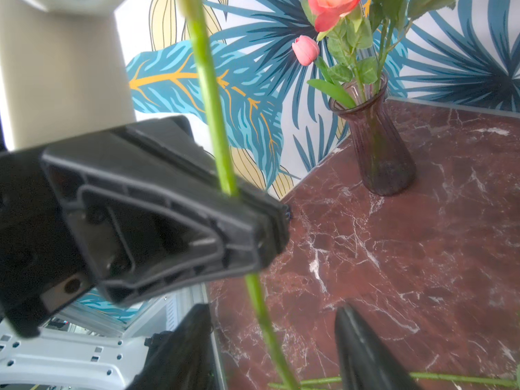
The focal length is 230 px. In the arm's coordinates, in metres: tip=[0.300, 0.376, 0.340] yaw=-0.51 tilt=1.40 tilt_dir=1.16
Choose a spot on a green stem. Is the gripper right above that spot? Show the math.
Green stem: pixel (229, 184)
Going straight down, the gripper lands at: (272, 314)
Gap right in the picture ≈ 0.017 m, ignoring height (the point only appears left of the landing spot because of the viewpoint)
Gap up in the picture ≈ 0.008 m
Picture right, in the arm's axes = (cos(yaw), sin(yaw)) = (cos(-0.51), sin(-0.51)) = (0.873, -0.488)
Picture up, in the arm's axes = (-sin(yaw), cos(yaw)) = (0.488, 0.873)
Move = gap right × picture right + gap up × picture up = 0.017 × (0.873, -0.488) + 0.008 × (0.488, 0.873) = (0.019, -0.001) m
Goal = tip + move = (0.300, 0.376) + (0.019, -0.001) = (0.319, 0.375) m
Distance to move = √(0.019² + (-0.001)²) = 0.019 m
Lined up (within 0.02 m)? 0.019 < 0.02, so yes
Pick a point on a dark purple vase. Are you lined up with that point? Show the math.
Dark purple vase: pixel (386, 162)
Going straight down, the gripper lands at: (272, 314)
Gap right in the picture ≈ 0.112 m
Gap up in the picture ≈ 0.328 m
Picture right, in the arm's axes = (cos(yaw), sin(yaw)) = (cos(-0.51), sin(-0.51)) = (0.873, -0.488)
Picture up, in the arm's axes = (-sin(yaw), cos(yaw)) = (0.488, 0.873)
Move = gap right × picture right + gap up × picture up = 0.112 × (0.873, -0.488) + 0.328 × (0.488, 0.873) = (0.258, 0.232) m
Goal = tip + move = (0.300, 0.376) + (0.258, 0.232) = (0.558, 0.608) m
Distance to move = √(0.258² + 0.232²) = 0.347 m
Lined up (within 0.02 m)? 0.347 ≥ 0.02, so no
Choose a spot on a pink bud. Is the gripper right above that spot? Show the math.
Pink bud: pixel (305, 47)
Going straight down, the gripper lands at: (272, 314)
Gap right in the picture ≈ 0.059 m
Gap up in the picture ≈ 0.382 m
Picture right, in the arm's axes = (cos(yaw), sin(yaw)) = (cos(-0.51), sin(-0.51)) = (0.873, -0.488)
Picture up, in the arm's axes = (-sin(yaw), cos(yaw)) = (0.488, 0.873)
Move = gap right × picture right + gap up × picture up = 0.059 × (0.873, -0.488) + 0.382 × (0.488, 0.873) = (0.238, 0.305) m
Goal = tip + move = (0.300, 0.376) + (0.238, 0.305) = (0.538, 0.681) m
Distance to move = √(0.238² + 0.305²) = 0.387 m
Lined up (within 0.02 m)? 0.387 ≥ 0.02, so no
